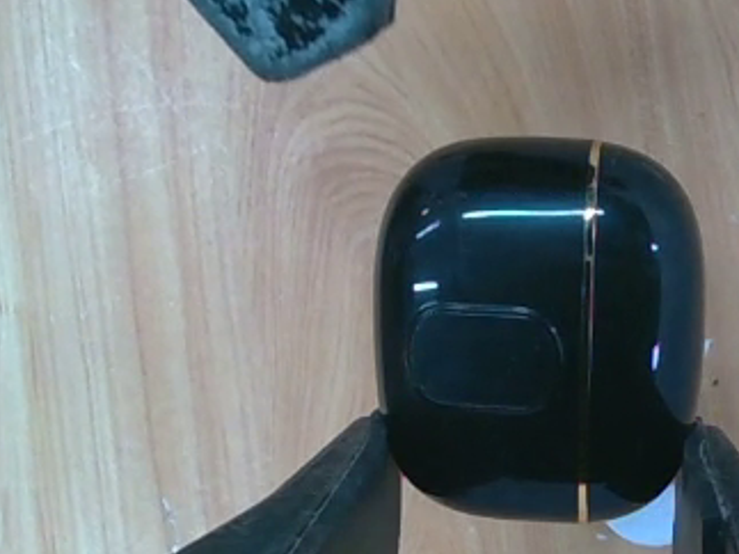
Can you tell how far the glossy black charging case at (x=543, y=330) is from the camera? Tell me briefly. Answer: Close to 123mm.
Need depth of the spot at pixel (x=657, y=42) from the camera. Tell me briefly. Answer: Roughly 206mm from the viewpoint.
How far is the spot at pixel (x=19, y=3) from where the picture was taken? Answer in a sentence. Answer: That's 219mm.
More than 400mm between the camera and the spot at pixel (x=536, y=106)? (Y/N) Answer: N
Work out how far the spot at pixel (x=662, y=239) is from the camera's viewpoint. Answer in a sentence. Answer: That's 121mm.
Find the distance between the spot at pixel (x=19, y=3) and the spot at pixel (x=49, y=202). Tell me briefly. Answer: Around 40mm.
